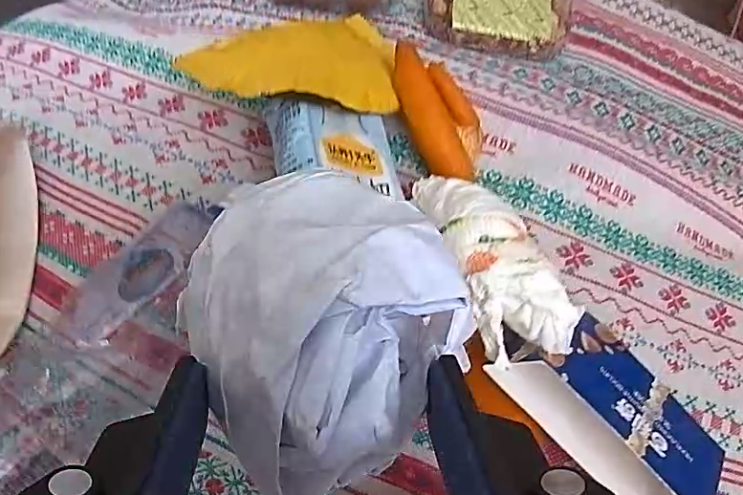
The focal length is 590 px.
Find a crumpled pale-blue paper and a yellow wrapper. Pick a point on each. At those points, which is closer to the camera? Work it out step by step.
Crumpled pale-blue paper: at (320, 291), depth: about 11.4 cm
Yellow wrapper: at (301, 62), depth: about 25.2 cm
Compare the depths: 11.4 < 25.2
Closer to the camera: crumpled pale-blue paper
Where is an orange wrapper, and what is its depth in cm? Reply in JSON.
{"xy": [430, 110], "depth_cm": 26.8}
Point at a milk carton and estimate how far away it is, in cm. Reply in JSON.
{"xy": [330, 148], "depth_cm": 23.5}
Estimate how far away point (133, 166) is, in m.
0.291
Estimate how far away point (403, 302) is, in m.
0.119
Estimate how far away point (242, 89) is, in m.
0.234
